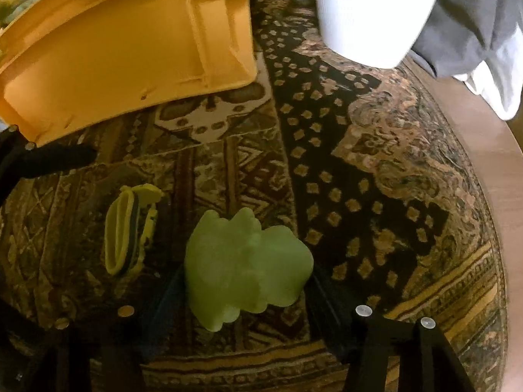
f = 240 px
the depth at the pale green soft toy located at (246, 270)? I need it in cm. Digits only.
8.8

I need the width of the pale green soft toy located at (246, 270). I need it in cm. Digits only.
5.5

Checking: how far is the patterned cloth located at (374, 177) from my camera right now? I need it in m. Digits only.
0.144

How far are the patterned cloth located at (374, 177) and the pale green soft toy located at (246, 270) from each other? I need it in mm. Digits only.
113

